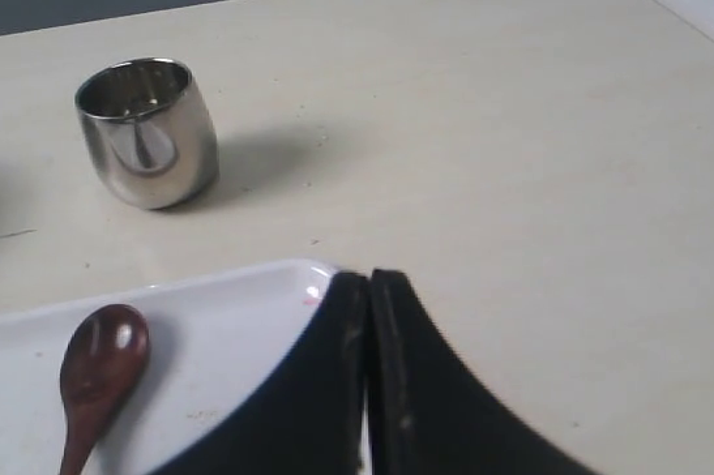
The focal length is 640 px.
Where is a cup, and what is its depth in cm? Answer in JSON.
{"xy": [149, 131], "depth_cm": 35.9}
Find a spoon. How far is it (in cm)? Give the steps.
Position in the image: (98, 369)
Endpoints: (60, 375), (119, 410)
Apparent span = √((119 - 60)² + (410 - 375)²) = 69 px
True span ≈ 3.2 cm
Distance from the camera = focal length × true span / apparent span = 640 × 3.2 / 69 = 29.7 cm
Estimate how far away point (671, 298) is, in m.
0.307
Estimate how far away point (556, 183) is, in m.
0.377
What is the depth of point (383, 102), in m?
0.464
